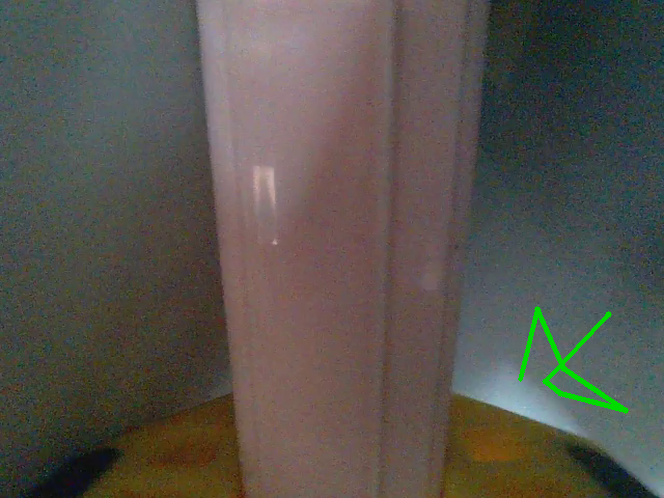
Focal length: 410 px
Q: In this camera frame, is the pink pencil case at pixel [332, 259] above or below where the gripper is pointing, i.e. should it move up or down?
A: Up
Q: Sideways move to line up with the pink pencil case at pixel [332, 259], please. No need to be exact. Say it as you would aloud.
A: Left: two millimetres
